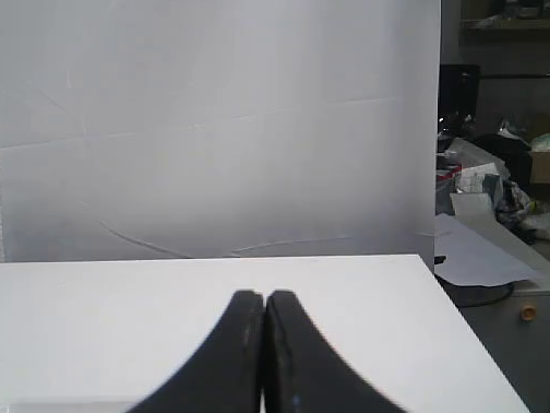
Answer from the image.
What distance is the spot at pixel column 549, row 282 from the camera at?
1076 millimeters.
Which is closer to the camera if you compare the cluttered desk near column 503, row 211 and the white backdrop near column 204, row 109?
The white backdrop.
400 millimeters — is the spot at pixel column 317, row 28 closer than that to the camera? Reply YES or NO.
NO.
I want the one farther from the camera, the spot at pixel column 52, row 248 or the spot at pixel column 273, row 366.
The spot at pixel column 52, row 248.
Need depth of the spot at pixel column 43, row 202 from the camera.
803 millimeters.
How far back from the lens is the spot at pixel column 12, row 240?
817 millimeters.
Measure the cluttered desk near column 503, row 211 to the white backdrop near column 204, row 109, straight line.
3015 millimeters.
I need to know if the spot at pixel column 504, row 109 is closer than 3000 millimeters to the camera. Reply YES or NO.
NO.
